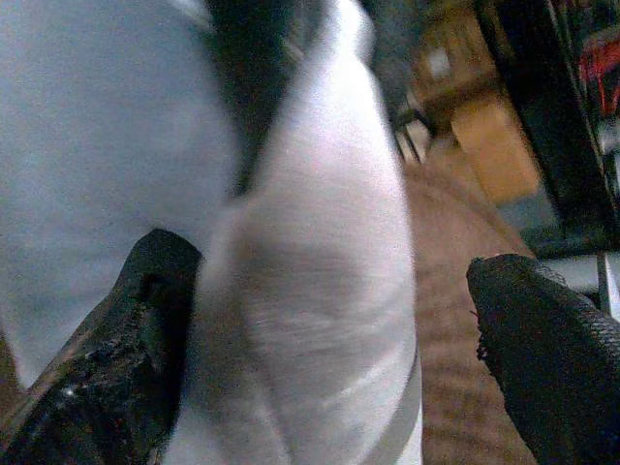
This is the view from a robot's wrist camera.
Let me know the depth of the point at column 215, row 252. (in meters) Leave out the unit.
0.070
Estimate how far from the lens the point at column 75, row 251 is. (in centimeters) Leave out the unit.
9.4
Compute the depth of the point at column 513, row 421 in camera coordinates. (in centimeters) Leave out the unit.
8.0
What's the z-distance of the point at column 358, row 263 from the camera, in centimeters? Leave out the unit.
6.6
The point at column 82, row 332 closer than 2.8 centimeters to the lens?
no
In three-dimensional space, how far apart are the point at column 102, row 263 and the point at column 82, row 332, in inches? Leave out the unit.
1.3
